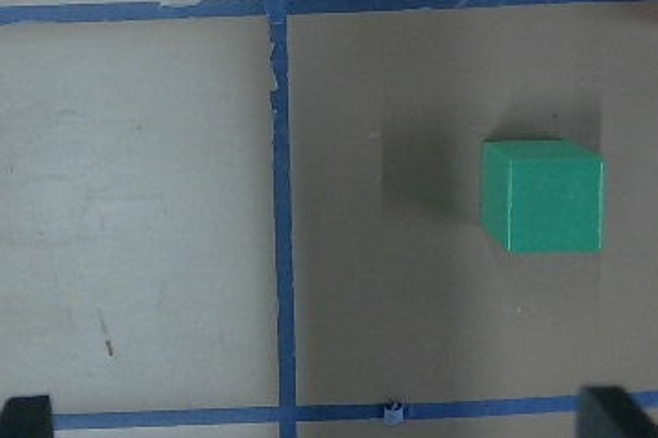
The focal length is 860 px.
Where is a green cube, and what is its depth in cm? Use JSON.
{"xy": [542, 183], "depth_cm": 43.2}
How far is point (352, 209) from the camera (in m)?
0.485
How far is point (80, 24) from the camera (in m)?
0.469
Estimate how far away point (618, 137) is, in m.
0.479
